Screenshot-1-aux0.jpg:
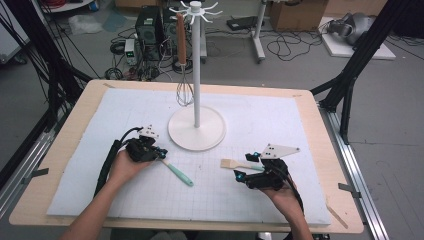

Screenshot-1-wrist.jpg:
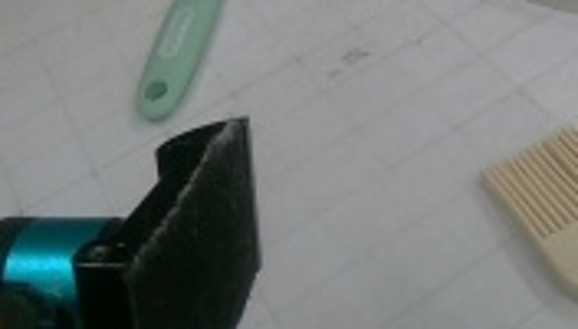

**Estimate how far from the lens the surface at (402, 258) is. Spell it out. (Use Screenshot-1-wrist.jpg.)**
one hundred eighty-four millimetres

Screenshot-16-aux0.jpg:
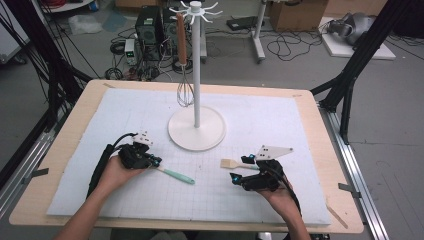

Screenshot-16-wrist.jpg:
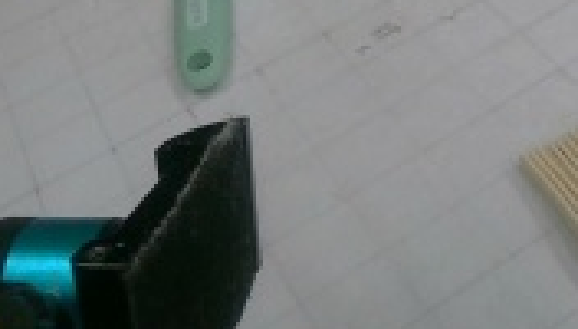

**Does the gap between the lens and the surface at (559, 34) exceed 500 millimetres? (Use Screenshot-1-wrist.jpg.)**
no

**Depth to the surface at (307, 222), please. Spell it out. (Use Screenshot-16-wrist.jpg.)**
one hundred eighty-seven millimetres

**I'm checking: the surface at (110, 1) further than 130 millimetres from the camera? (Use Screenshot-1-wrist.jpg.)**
yes

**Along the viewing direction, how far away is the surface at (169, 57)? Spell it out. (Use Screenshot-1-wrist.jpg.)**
two hundred forty-five millimetres

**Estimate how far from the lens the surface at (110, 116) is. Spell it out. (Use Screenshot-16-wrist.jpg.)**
two hundred thirty-one millimetres

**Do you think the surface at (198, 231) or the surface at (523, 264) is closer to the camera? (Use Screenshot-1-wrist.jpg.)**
the surface at (198, 231)

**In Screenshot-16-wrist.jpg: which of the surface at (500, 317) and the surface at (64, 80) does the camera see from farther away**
the surface at (64, 80)

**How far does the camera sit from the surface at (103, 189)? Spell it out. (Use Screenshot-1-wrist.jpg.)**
two hundred twenty-seven millimetres

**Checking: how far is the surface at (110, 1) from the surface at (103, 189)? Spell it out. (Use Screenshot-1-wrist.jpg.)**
ninety-four millimetres

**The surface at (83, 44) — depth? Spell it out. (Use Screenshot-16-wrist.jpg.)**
two hundred fifty-six millimetres

